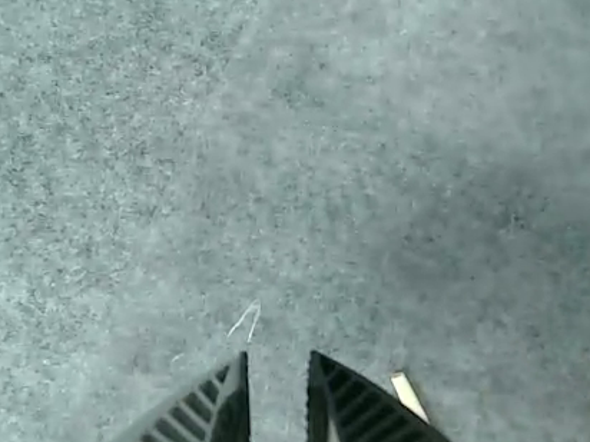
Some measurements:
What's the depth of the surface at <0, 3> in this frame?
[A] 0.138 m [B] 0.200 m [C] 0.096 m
B
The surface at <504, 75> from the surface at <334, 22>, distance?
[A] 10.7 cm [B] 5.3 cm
B
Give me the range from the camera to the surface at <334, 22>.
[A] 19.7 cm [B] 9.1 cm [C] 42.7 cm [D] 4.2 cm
A
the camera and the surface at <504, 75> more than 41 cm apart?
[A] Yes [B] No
B
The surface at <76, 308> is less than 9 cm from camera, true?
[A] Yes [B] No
B
